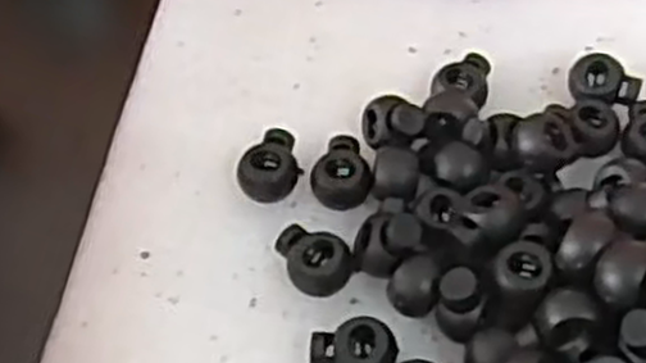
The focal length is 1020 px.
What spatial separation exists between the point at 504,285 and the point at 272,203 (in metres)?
0.08

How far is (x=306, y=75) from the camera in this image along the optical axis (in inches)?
13.28

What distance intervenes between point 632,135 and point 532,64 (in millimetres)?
46

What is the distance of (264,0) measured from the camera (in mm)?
356

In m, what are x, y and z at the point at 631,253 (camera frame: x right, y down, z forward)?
(0.076, 0.018, 0.249)

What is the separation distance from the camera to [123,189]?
316 mm

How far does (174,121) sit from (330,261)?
7.9cm

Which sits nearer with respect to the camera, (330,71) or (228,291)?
(228,291)

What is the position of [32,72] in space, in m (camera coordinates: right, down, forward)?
(-0.111, -0.042, 0.400)

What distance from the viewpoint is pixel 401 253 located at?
0.28 m

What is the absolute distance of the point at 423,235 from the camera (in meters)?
0.29

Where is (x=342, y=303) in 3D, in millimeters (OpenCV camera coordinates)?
(6, 34, 289)

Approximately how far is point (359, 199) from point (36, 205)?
0.428ft

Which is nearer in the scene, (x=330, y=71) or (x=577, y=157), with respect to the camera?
(x=577, y=157)

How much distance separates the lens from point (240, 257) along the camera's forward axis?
0.30m

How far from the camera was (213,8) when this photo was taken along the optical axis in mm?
355

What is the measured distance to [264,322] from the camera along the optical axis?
28.9cm

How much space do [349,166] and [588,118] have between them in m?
0.07

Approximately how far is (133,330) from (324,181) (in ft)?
0.22

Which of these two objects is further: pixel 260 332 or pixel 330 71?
pixel 330 71

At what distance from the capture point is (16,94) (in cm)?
38.7
